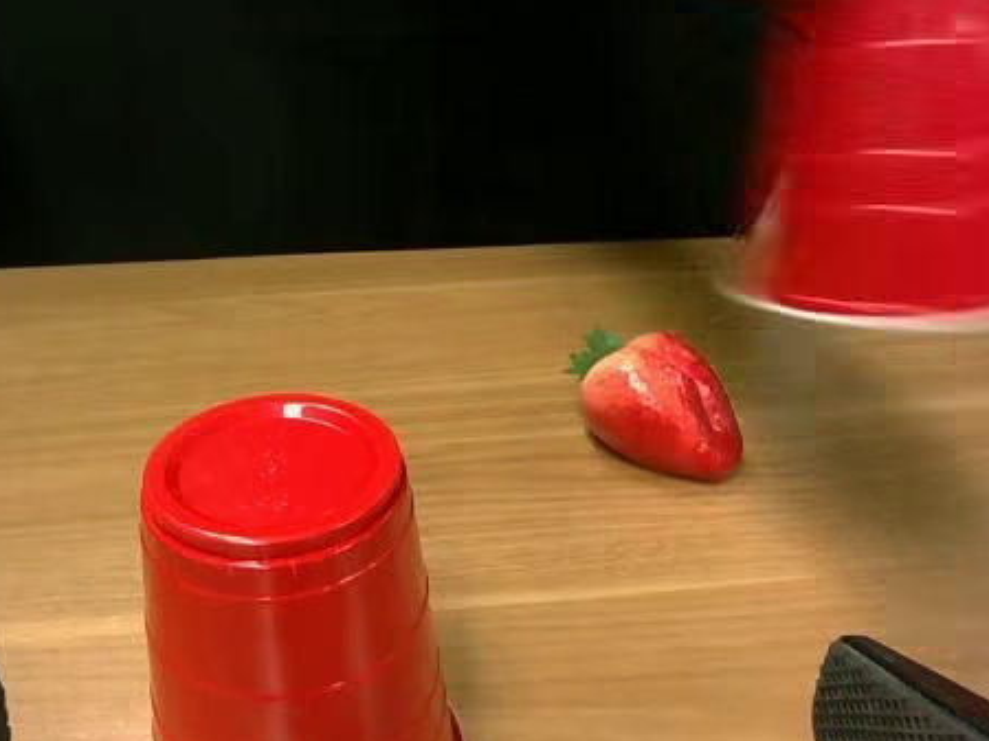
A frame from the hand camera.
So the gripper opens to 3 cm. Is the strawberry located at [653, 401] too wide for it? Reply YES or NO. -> YES
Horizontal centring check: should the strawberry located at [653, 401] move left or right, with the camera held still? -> left
